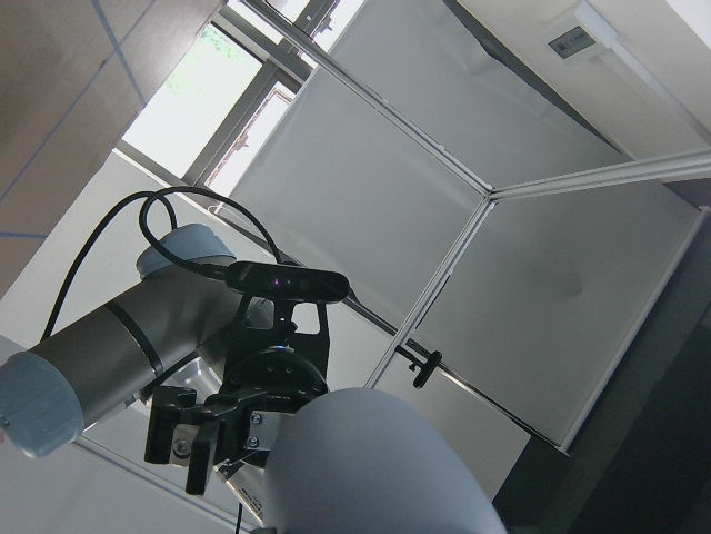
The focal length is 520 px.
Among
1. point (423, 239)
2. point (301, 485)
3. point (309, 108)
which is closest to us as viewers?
point (301, 485)

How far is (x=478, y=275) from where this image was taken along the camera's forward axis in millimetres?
2881

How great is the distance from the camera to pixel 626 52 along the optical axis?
7.972 ft

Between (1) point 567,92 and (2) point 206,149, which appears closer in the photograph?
(2) point 206,149

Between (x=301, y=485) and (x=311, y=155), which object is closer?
(x=301, y=485)

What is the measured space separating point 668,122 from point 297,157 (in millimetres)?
1964

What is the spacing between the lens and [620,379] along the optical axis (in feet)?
9.696

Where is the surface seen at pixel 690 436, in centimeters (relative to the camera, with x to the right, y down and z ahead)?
(170.9, 85.4, 261.8)

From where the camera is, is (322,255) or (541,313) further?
(541,313)

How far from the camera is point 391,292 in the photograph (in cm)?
275.0

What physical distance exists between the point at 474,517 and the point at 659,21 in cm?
260.5

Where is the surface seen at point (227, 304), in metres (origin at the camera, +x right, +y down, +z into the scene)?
(-0.125, 0.034, 0.503)

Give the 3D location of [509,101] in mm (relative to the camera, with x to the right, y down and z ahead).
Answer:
(873, -949, 2928)

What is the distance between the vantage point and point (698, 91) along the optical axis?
241.1cm

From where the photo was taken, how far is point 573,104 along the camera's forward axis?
3.045 m

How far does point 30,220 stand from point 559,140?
279.2 cm

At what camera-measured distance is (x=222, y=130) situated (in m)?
2.629

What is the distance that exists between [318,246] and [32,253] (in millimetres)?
1567

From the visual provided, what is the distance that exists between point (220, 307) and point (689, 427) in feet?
9.595

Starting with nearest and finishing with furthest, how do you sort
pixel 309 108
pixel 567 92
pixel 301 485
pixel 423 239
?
1. pixel 301 485
2. pixel 309 108
3. pixel 423 239
4. pixel 567 92

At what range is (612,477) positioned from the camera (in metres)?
2.628

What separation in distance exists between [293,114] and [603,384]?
7.577ft

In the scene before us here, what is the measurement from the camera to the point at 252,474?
1.153 feet
